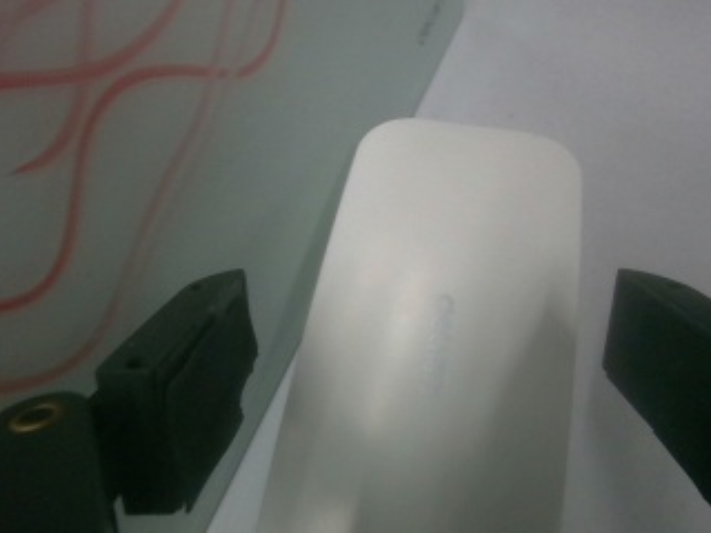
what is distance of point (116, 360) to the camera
About 66 mm.

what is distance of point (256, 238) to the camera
About 122 mm.

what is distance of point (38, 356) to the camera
About 86 mm.

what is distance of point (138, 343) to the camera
About 70 mm.

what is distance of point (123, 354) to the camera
About 68 mm.

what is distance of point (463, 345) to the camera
About 108 mm.

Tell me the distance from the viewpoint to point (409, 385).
Looks like 106 mm.

